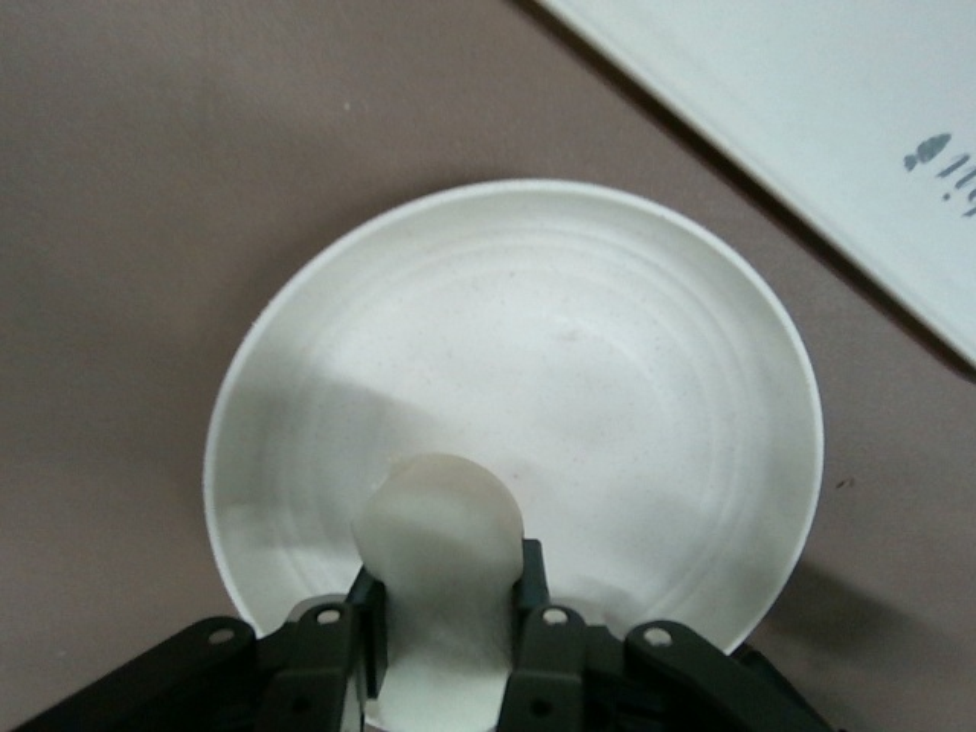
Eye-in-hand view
Prompt: Tell me the horizontal and vertical moves to align the end effector with the small cream-white bun at (x=438, y=572). Roughly is fine.
Response: left 0.00m / up 0.02m

